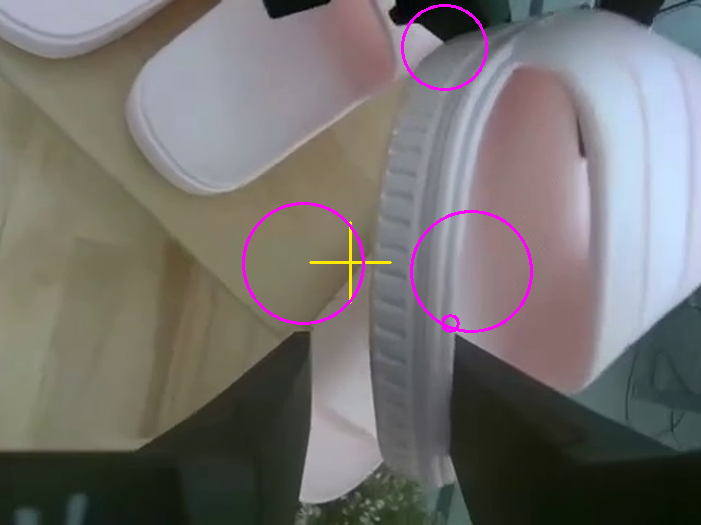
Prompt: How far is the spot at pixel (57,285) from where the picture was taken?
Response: 13.7 in

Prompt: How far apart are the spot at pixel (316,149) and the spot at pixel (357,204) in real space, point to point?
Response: 1.8 in

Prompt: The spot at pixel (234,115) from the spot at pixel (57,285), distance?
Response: 8.5 in

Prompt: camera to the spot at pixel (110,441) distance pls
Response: 14.6 in

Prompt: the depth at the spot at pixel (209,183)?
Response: 9.3 in

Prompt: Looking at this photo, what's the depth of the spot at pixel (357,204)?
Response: 12.6 in

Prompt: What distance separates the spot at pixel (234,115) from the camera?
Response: 9.4 in

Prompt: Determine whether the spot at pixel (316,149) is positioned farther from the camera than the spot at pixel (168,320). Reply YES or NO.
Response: NO

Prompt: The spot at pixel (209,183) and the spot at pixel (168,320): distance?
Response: 7.8 in

